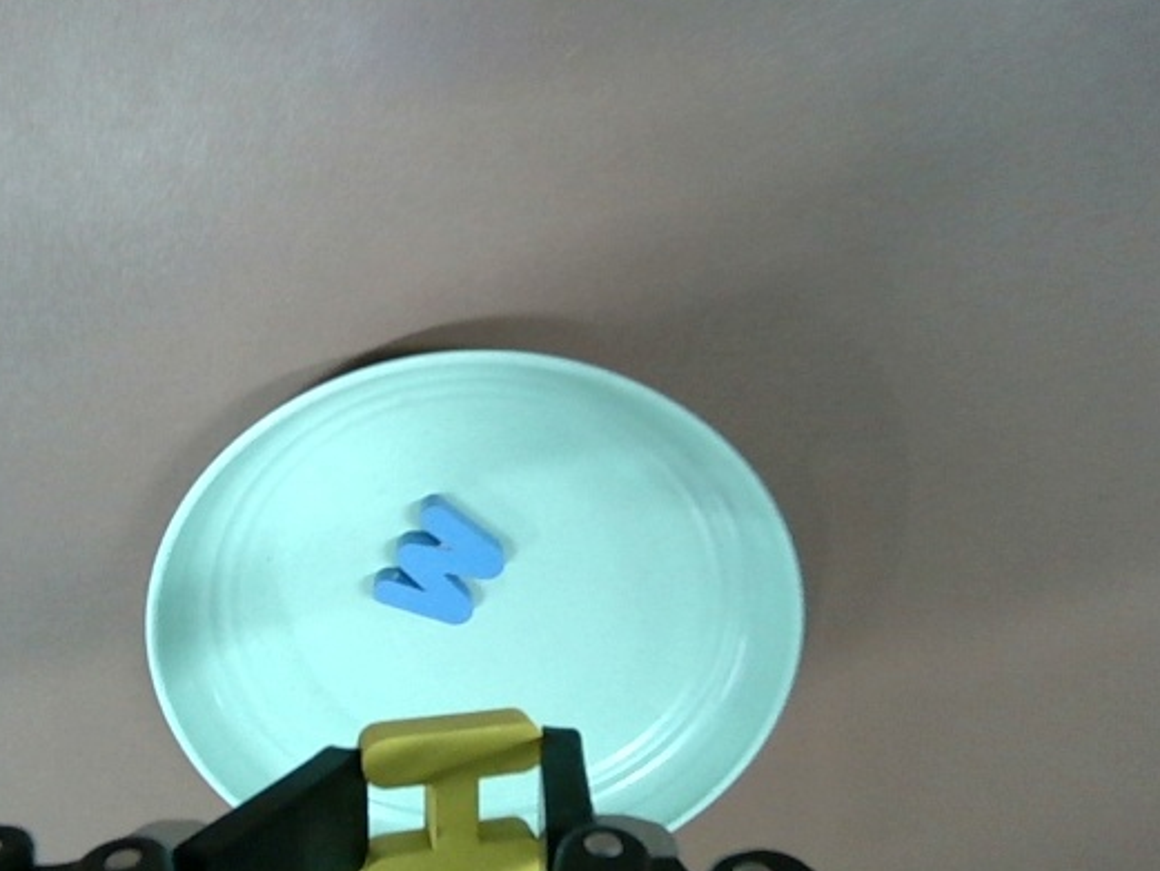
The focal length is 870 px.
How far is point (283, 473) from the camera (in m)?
0.257
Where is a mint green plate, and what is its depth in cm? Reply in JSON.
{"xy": [637, 622], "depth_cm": 28.9}
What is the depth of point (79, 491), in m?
0.263
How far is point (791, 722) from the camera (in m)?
0.319
